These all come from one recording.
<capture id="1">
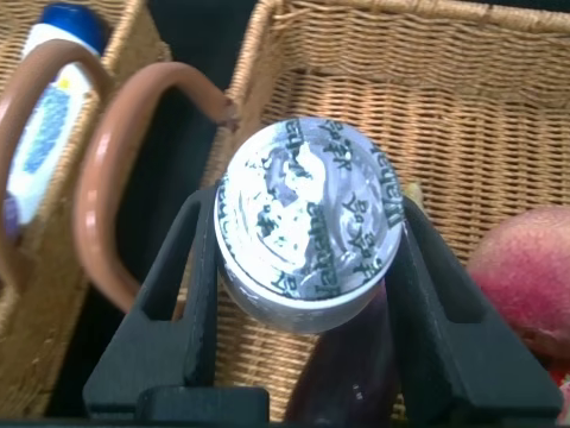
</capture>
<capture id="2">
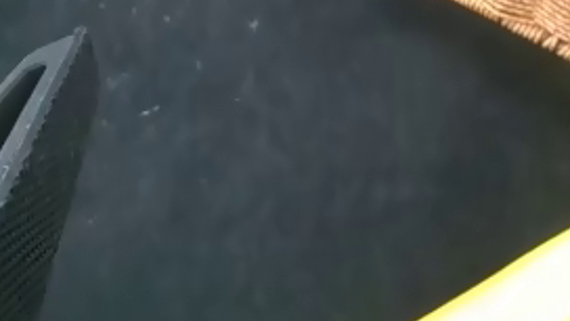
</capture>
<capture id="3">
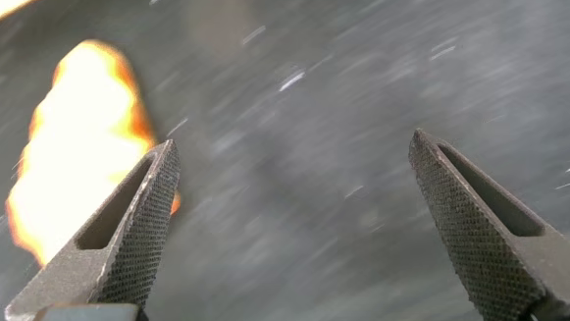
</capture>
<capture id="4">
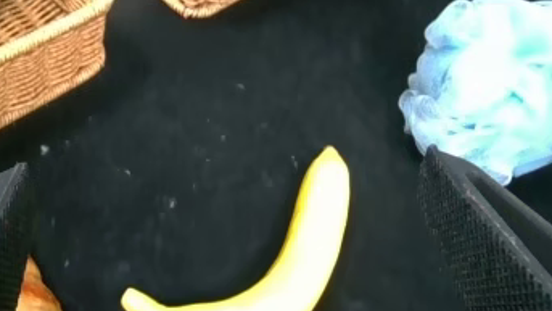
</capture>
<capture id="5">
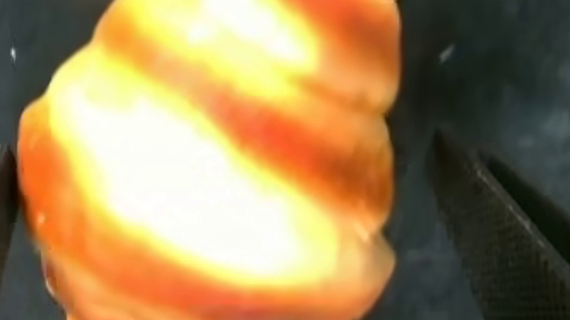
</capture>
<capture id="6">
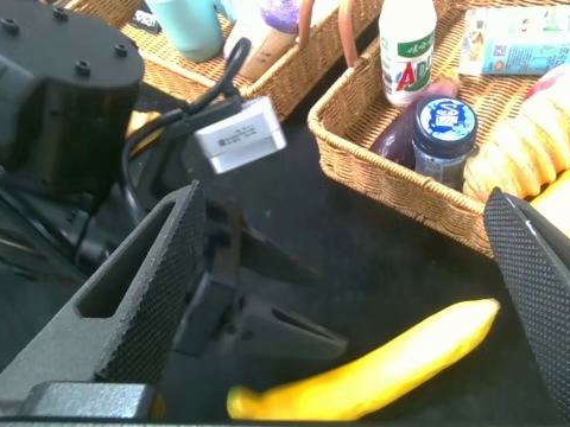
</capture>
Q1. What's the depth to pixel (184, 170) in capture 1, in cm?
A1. That's 27.0 cm.

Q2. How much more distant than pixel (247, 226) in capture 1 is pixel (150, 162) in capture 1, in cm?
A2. Around 18.4 cm, I think.

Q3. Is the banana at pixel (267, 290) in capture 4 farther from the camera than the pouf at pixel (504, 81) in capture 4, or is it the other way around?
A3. The more distant is the pouf.

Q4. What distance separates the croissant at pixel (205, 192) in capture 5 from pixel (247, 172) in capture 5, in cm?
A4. The distance is about 0.7 cm.

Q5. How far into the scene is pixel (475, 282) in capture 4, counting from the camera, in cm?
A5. Approximately 10.7 cm.

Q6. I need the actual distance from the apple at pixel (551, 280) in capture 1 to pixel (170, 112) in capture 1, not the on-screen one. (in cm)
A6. It's about 25.4 cm.

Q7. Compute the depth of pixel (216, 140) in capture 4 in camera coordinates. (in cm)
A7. The depth is 37.6 cm.

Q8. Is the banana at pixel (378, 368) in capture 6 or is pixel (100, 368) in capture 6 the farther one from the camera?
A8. Probably the banana at pixel (378, 368) in capture 6.

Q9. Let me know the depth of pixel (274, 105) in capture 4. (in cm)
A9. It's 41.1 cm away.

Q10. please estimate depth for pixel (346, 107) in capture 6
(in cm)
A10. The camera is 40.0 cm from pixel (346, 107) in capture 6.

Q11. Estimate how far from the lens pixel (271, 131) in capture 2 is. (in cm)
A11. The camera is 34.8 cm from pixel (271, 131) in capture 2.

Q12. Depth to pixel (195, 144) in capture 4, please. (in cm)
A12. About 36.8 cm.

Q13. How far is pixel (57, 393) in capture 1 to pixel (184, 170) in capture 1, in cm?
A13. Somewhere around 15.8 cm.

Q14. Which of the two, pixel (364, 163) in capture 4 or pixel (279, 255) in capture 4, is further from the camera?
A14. Pixel (364, 163) in capture 4 is further.

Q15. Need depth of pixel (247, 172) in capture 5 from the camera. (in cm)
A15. About 8.7 cm from the camera.

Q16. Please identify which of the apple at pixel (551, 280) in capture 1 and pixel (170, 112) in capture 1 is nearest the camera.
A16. Going with the apple at pixel (551, 280) in capture 1.

